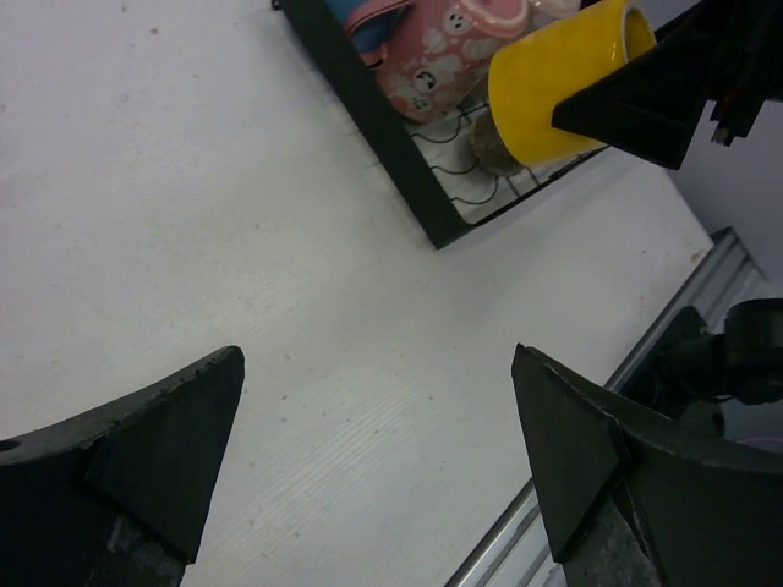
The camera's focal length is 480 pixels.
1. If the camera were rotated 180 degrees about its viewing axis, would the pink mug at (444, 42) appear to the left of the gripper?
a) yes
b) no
a) yes
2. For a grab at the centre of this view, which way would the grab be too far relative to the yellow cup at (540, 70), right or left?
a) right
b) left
b) left
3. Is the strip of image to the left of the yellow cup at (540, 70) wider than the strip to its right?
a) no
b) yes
b) yes
